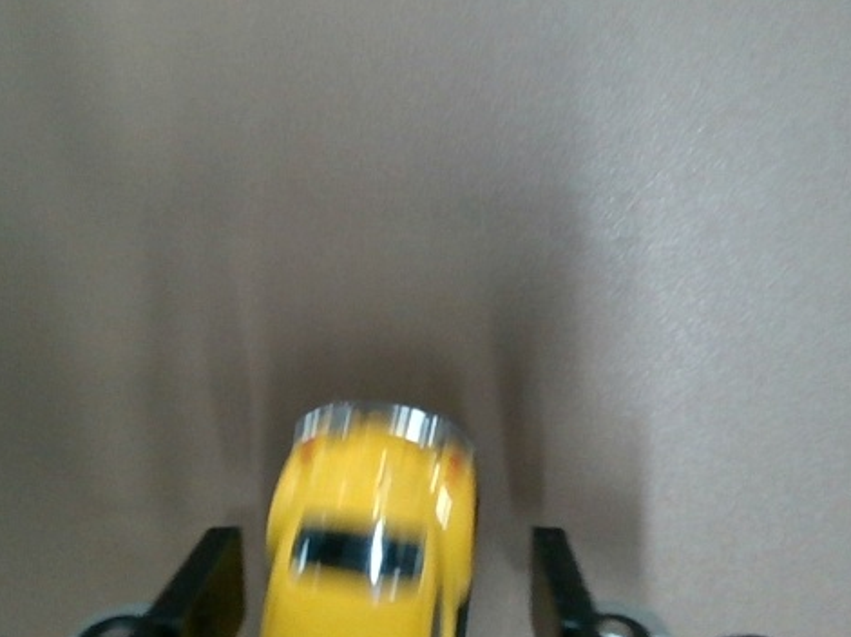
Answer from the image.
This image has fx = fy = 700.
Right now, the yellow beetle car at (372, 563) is 39 mm from the gripper tips.
